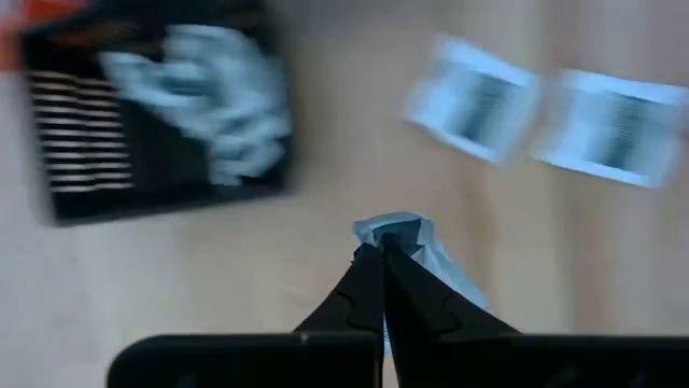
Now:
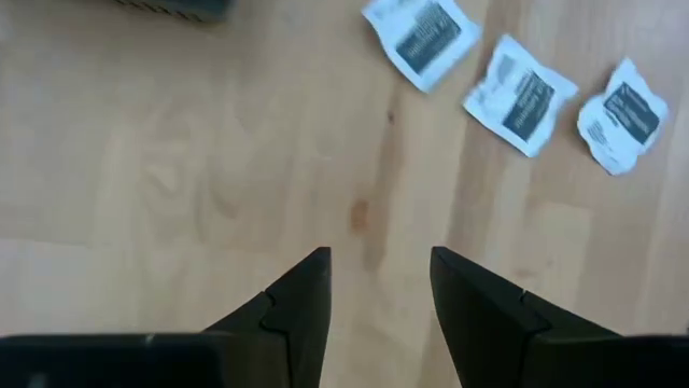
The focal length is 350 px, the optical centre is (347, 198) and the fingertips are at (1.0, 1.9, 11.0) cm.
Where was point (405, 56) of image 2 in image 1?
[465, 134]
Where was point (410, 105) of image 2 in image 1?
[484, 176]
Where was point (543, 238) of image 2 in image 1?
out of view
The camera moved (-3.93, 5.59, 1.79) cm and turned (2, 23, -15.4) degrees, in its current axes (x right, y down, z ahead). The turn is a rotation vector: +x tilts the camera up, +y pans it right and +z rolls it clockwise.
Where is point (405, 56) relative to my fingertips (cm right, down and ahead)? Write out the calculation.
Same point in image 1: (465, 134)
Lens distortion: small
Corrected for the turn = (465, 134) rotated by (-2, -23, 15.4) degrees = (332, 163)
Disparity in y = 163 - 56 = 107 px
Pixels from centre = 163 - 198 = -35 px
Depth = (focal length * move down - pixels from centre * move ahead) / disparity = (350 * 5.59 - (-35) * 1.79) / 107 = (1956.5 - (-62.65)) / 107 = 2019.15 / 107 = 18.9 cm
Right of the camera = (x - centre x) * depth / focal length = (405 - 347) * 18.9 / 350 = 3.1 cm
Down from the camera = (y - centre y) * depth / focal length = (56 - 198) * 18.9 / 350 = -7.7 cm
From the fingertips = (right, down, depth) - fingertips = (3.1, -7.7, 18.9) - (1.0, 1.9, 11.0) = (2.1, -9.6, 7.9) cm
Between the fingers? no
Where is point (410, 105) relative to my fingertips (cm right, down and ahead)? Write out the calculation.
Same point in image 1: (484, 176)
Lens distortion: small
Corrected for the turn = (484, 176) rotated by (-2, -23, 15.4) degrees = (338, 206)
Disparity in y = 206 - 105 = 101 px
Pixels from centre = 206 - 198 = 8 px
Depth = (focal length * move down - pixels from centre * move ahead) / disparity = (350 * 5.59 - 8 * 1.79) / 101 = (1956.5 - 14.32) / 101 = 1942.18 / 101 = 19.2 cm
Right of the camera = (x - centre x) * depth / focal length = (410 - 347) * 19.2 / 350 = 3.5 cm
Down from the camera = (y - centre y) * depth / focal length = (105 - 198) * 19.2 / 350 = -5.1 cm
From the fingertips = (right, down, depth) - fingertips = (3.5, -5.1, 19.2) - (1.0, 1.9, 11.0) = (2.5, -7.0, 8.2) cm
Between the fingers? no
